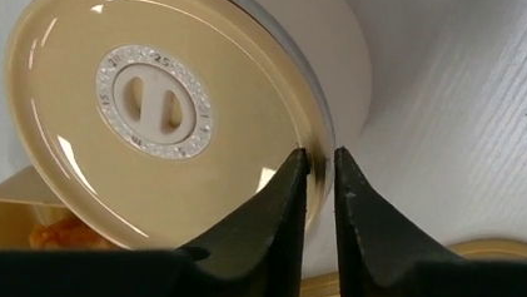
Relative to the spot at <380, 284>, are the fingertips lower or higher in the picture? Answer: In the picture, the fingertips appear higher than the spot at <380, 284>.
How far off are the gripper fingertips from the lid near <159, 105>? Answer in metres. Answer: I'd put it at 0.054 metres.
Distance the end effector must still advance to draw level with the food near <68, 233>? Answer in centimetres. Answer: It's 4.5 centimetres.
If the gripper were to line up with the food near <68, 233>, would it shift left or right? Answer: Left, I think.
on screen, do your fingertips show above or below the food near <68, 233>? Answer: The fingertips appear above the food near <68, 233> in the frame.
